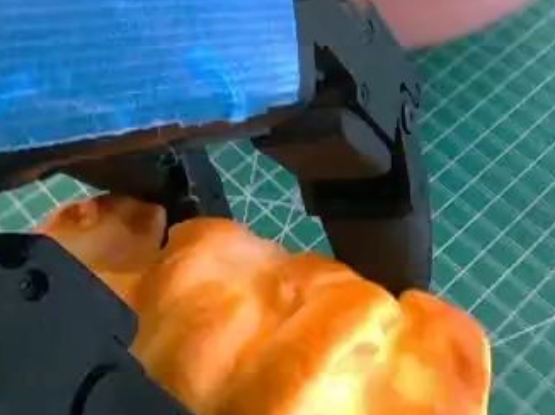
Measured from the camera, the roll at pixel (314, 397) is 0.113 m away.
From the viewpoint, the point at (499, 177) is farther than the point at (113, 50) by approximately 0.160 m.
Looking through the camera, the point at (412, 14) is about 0.180 m away.
The point at (121, 84) appears at a camera distance of 0.066 m.
distance from the roll at pixel (314, 397) to the point at (353, 330) is roughly 0.013 m
The estimated distance from the point at (273, 189) to the point at (499, 177) is 0.077 m.
Of the point at (273, 189) and the point at (353, 330), nearest the camera position is the point at (353, 330).
The depth of the point at (235, 172) is 0.230 m.
